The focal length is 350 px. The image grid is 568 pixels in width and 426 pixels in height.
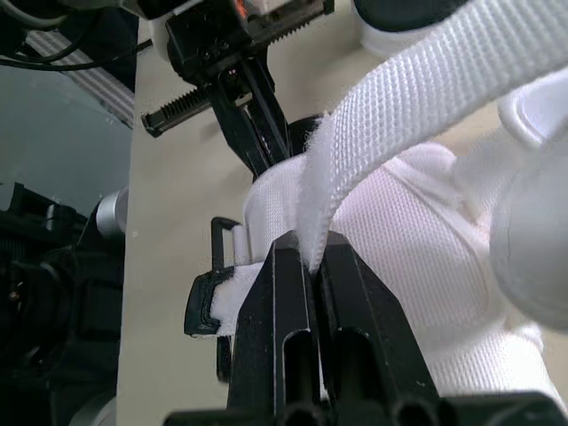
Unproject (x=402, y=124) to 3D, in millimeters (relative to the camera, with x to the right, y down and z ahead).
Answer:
(21, -17, 63)

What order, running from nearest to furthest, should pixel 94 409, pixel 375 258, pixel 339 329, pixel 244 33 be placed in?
pixel 339 329 → pixel 375 258 → pixel 244 33 → pixel 94 409

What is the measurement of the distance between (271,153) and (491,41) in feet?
0.354

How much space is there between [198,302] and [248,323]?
0.054 meters

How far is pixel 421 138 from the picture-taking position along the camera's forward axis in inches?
2.48

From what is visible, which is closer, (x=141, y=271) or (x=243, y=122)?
(x=243, y=122)

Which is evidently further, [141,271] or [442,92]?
[141,271]

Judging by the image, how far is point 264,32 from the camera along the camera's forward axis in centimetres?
16.1

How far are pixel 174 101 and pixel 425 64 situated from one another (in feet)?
0.530

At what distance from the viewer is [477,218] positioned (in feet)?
0.364

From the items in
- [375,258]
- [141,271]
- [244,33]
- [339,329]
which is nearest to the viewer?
[339,329]

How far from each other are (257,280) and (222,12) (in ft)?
0.441

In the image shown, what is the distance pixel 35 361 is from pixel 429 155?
362mm

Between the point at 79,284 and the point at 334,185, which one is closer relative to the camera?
the point at 334,185

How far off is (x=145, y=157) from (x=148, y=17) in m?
0.120

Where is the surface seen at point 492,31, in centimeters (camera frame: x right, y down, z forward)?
(3.7, -3.4, 6.2)

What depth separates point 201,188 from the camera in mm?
228

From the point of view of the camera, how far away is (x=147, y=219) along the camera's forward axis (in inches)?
9.43

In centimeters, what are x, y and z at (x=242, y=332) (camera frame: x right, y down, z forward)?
(-0.8, 2.1, 6.3)

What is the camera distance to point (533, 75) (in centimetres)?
6.1

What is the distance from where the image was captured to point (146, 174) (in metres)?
0.255

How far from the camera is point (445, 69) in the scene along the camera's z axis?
0.062 metres

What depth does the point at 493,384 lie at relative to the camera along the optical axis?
88 millimetres
